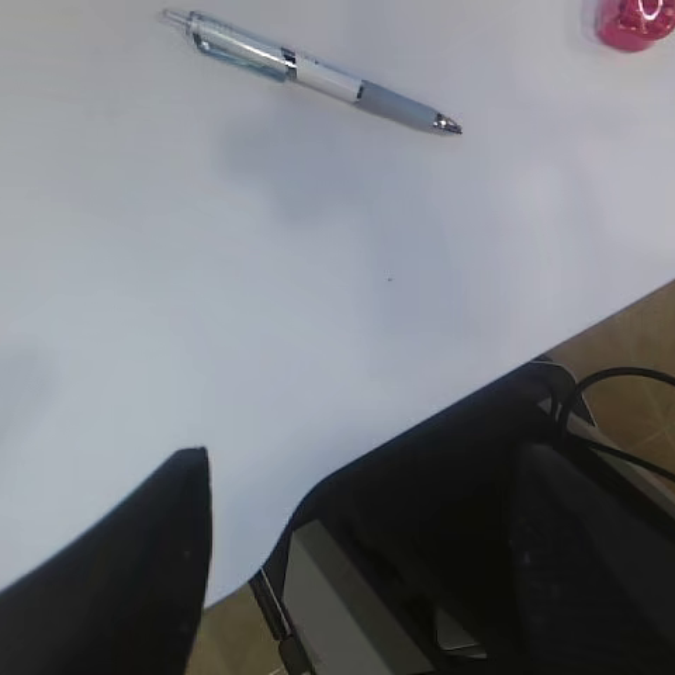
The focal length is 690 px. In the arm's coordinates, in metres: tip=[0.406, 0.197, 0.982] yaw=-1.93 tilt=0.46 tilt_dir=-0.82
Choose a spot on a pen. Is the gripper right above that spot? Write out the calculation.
Pen: pixel (220, 41)
Going straight down, the gripper lands at: (262, 402)
Offset right in the picture ≈ -0.022 m
Offset up in the picture ≈ 0.166 m
Picture right, in the arm's axes = (cos(yaw), sin(yaw)) = (cos(-1.93), sin(-1.93)) = (-0.352, -0.936)
Picture up, in the arm's axes = (-sin(yaw), cos(yaw)) = (0.936, -0.352)
Move = offset right × picture right + offset up × picture up = -0.022 × (-0.352, -0.936) + 0.166 × (0.936, -0.352) = (0.163, -0.038) m
Goal = tip + move = (0.406, 0.197) + (0.163, -0.038) = (0.569, 0.159) m
Length of the move = √(0.163² + (-0.038)²) = 0.167 m
Lined up (within 0.02 m)? 0.167 ≥ 0.02, so no
